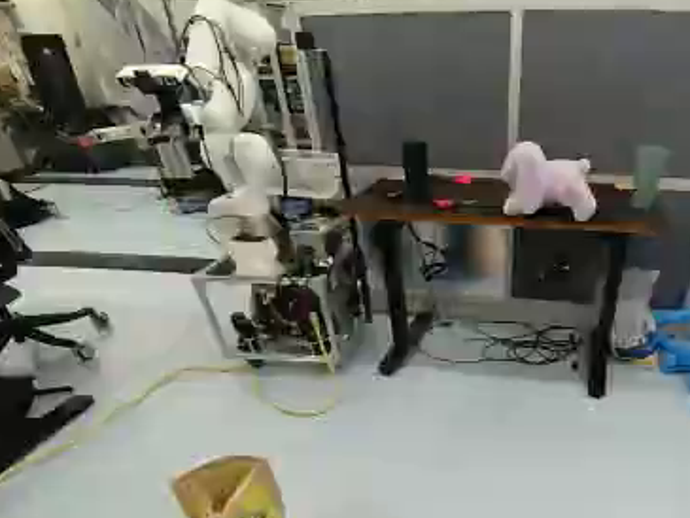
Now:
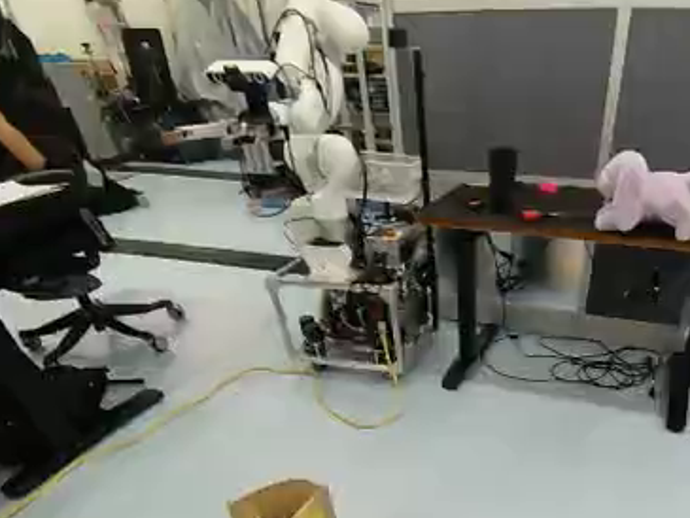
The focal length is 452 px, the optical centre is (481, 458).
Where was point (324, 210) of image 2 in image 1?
[245, 207]
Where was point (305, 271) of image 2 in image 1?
[230, 269]
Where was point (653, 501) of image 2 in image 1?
[577, 459]
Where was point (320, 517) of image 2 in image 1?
[264, 489]
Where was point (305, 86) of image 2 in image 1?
[216, 87]
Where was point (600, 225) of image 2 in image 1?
[508, 211]
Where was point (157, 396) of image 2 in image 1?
[88, 401]
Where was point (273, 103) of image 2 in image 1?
[185, 104]
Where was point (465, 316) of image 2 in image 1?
[395, 305]
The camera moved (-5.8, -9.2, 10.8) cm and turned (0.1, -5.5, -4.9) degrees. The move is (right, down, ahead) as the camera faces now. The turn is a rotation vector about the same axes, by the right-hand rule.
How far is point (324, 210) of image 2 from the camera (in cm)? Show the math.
In image 1: (245, 207)
Lens distortion: small
Corrected for the turn = (245, 207) rotated by (-0.1, 5.5, 4.9) degrees = (319, 202)
Parallax in y = 202 − 210 = -8 px, too small to triangulate
Depth ≈ 147.0 cm
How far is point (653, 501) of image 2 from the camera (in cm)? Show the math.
In image 1: (577, 459)
Lens distortion: small
Corrected for the turn = (577, 459) rotated by (-0.1, 5.5, 4.9) degrees = (623, 470)
Parallax in y = 470 − 501 = -31 px
Pixels from centre = 470 − 458 = 12 px
Depth = (focal length × move down − pixels from centre × move ahead) / parallax = (452 × (-9.2) − 12 × 10.8) / (-31) = (-4158.4 − 129.6) / (-31) = -4288 / (-31) = 138.3 cm
